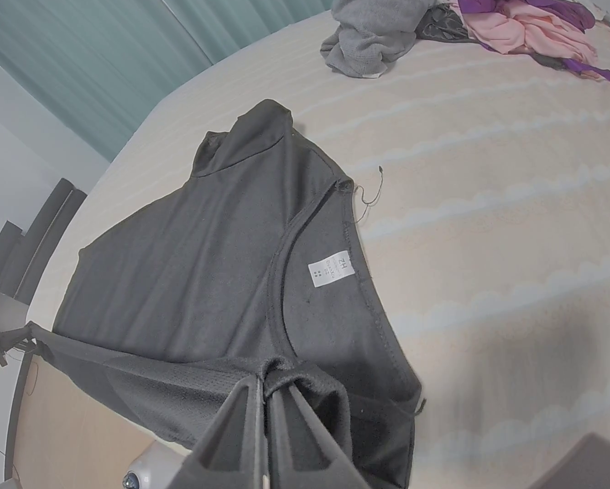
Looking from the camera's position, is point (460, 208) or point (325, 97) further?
point (325, 97)

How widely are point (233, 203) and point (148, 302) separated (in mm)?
154

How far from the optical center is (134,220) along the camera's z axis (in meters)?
0.36

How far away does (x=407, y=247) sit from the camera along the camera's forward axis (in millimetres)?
172

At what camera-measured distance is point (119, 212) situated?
1.436ft

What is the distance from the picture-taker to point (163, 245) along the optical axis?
0.28 m

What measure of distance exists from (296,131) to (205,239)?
16.6 centimetres

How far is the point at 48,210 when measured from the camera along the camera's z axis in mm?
1294

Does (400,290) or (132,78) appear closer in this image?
(400,290)

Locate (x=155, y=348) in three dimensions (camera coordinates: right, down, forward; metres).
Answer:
(-0.147, 0.106, 0.193)

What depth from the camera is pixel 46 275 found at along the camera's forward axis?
53.7 centimetres

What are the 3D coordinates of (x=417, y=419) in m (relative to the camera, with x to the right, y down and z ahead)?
(0.069, 0.097, 0.112)

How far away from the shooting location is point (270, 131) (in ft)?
0.94

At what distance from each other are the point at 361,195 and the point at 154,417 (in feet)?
0.83

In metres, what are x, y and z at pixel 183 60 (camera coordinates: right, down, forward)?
(-0.758, -1.270, 1.220)

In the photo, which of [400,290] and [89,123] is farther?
[89,123]

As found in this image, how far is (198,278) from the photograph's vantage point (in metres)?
0.22

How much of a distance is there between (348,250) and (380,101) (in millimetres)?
217

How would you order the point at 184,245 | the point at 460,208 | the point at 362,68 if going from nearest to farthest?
the point at 460,208
the point at 184,245
the point at 362,68

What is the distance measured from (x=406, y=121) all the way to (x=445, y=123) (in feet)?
0.14

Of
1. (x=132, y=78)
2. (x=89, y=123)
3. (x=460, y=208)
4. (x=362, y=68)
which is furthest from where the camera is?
(x=89, y=123)

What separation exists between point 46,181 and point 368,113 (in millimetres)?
2741

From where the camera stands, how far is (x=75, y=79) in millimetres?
1151
